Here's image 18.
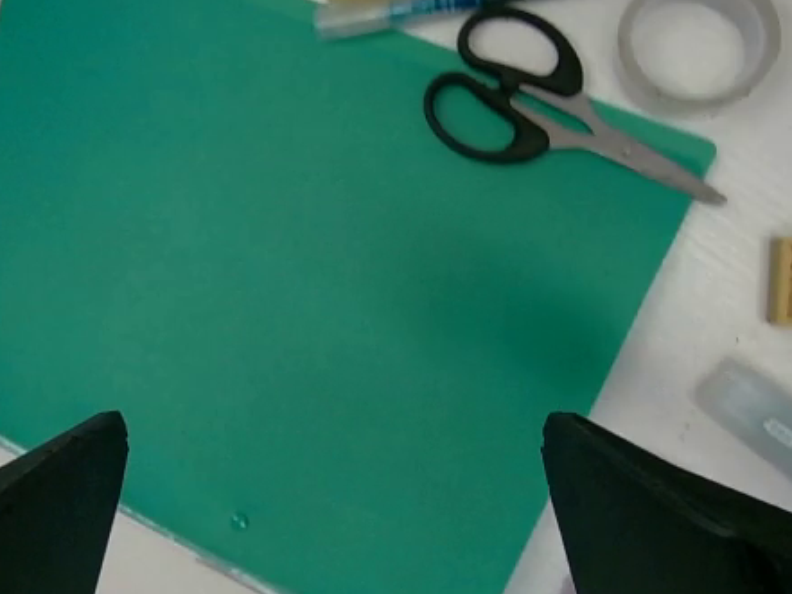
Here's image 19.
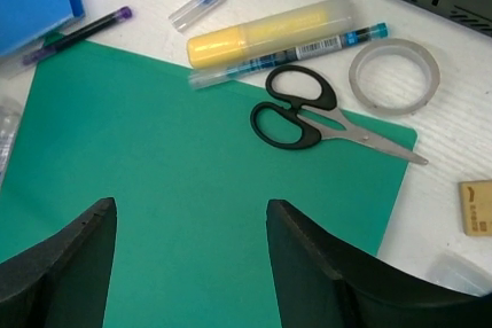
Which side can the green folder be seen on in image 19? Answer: Left
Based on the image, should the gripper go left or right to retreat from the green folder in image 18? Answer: Right
